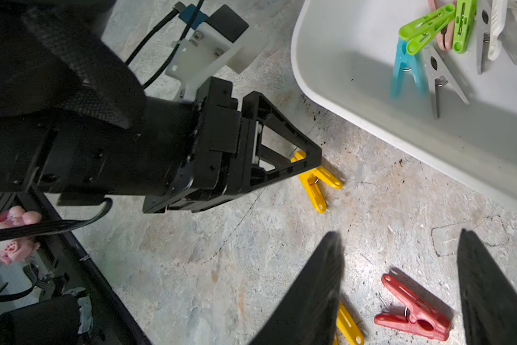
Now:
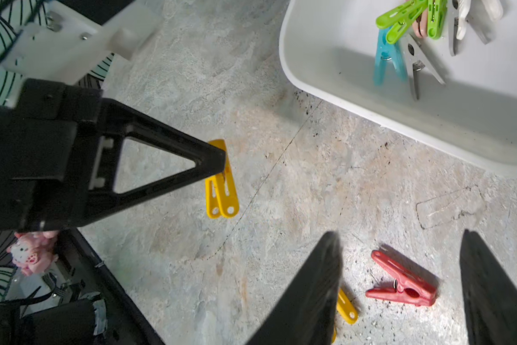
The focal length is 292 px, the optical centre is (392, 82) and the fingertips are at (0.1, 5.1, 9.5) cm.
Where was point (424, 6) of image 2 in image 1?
[451, 17]
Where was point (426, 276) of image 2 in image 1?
[440, 307]
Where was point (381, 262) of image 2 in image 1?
[391, 288]
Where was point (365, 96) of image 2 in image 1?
[378, 108]
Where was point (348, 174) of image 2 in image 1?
[357, 189]
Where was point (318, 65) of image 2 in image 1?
[329, 68]
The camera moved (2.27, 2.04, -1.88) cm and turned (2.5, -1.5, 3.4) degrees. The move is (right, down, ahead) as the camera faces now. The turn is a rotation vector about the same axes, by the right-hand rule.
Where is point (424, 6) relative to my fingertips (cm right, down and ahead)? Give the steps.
Same point in image 1: (451, 17)
Lens distortion: small
Without the rotation = (451, 17) rotated by (-2.5, 1.5, -3.4) degrees = (455, 26)
Parallax in x = 455 - 424 = 31 px
Pixels from centre = 455 - 392 = 63 px
Depth = (focal length * move right - pixels from centre * move ahead) / parallax = (292 * 2.27 - 63 * (-1.88)) / 31 = (662.84 - (-118.44)) / 31 = 781.28 / 31 = 25.2 cm
Right of the camera ≈ 2.8 cm
Down from the camera ≈ -6.1 cm
From the fingertips = (right, down, depth) - fingertips = (2.8, -6.1, 25.2) - (0.1, 5.1, 9.5) = (2.7, -11.2, 15.7) cm
Between the fingers? no
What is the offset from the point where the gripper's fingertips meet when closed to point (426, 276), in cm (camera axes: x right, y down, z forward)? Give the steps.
Same point in image 1: (440, 307)
Lens distortion: small
Without the rotation = (440, 307) rotated by (-2.5, 1.5, -3.4) degrees = (464, 326)
Parallax in y = 326 - 276 = 50 px
Pixels from centre = 326 - 82 = 244 px
Depth = (focal length * move down - pixels from centre * move ahead) / parallax = (292 * 2.04 - 244 * (-1.88)) / 50 = (595.68 - (-458.72)) / 50 = 1054.4 / 50 = 21.1 cm
Right of the camera ≈ 2.5 cm
Down from the camera ≈ 13.1 cm
From the fingertips = (right, down, depth) - fingertips = (2.5, 13.1, 21.1) - (0.1, 5.1, 9.5) = (2.4, 8.0, 11.6) cm
Between the fingers? no
